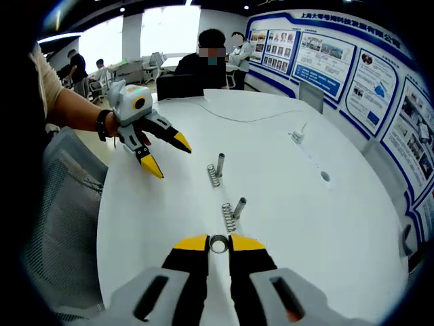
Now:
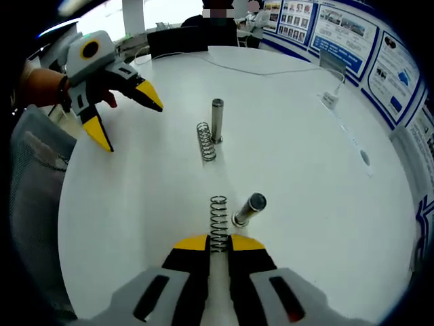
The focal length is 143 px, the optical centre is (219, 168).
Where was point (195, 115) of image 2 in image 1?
[204, 158]
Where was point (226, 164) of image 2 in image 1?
[226, 188]
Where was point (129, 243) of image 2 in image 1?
[172, 234]
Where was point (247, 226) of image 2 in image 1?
[240, 219]
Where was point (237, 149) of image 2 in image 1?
[231, 179]
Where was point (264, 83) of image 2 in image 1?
[248, 130]
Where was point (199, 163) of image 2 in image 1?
[209, 188]
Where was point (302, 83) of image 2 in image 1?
[278, 124]
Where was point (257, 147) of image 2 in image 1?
[242, 178]
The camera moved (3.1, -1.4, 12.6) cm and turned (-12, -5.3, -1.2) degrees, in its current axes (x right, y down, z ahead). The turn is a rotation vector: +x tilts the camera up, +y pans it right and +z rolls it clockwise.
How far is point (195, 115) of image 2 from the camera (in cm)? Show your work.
In image 1: (204, 158)
Lens distortion: small
Without the rotation = (204, 158) rotated by (12, 5.3, 1.2) degrees = (218, 127)
Parallax in x = 218 − 195 = 23 px
Pixels from centre = 218 − 219 = -1 px
Depth = (focal length × move right − pixels from centre × move ahead) ÷ parallax = (143 × 3.1 − (-1) × 12.6) ÷ 23 = (443.3 − (-12.6)) ÷ 23 = 455.9 ÷ 23 = 19.8 cm
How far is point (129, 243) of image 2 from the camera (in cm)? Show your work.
In image 1: (172, 234)
Lens distortion: too large to triangulate
Depth ≈ 10.8 cm
